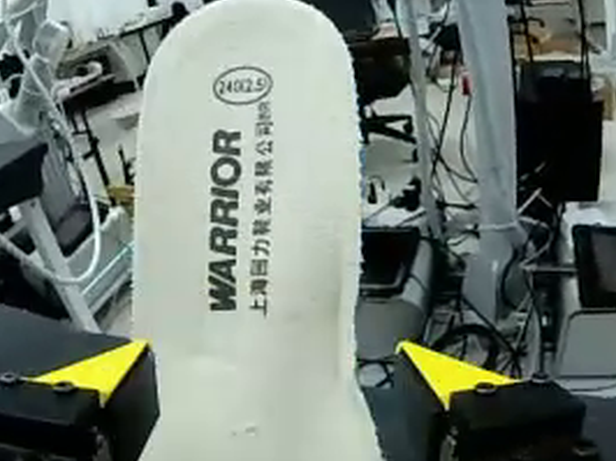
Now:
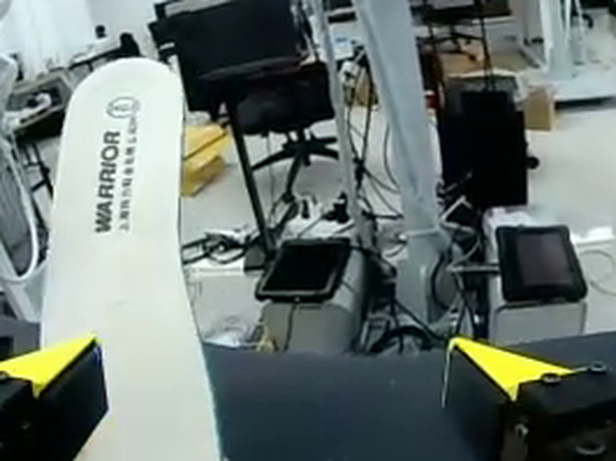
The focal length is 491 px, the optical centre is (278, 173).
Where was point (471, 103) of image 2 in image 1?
[547, 89]
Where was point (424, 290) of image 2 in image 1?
[495, 287]
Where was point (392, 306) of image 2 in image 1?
[458, 302]
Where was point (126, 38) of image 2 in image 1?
[178, 7]
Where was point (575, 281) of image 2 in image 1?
out of view
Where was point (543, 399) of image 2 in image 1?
on the gripper
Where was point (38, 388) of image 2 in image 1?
on the gripper
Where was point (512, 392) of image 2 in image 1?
on the gripper
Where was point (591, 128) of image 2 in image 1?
out of view
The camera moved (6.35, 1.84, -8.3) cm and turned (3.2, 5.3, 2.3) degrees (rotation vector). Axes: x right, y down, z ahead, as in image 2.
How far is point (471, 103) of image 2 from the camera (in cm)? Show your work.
Match in image 1: (547, 89)
Lens distortion: too large to triangulate
Depth ≈ 136.9 cm
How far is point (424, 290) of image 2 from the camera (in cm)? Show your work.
Match in image 1: (495, 287)
Lens distortion: too large to triangulate
Depth ≈ 117.8 cm
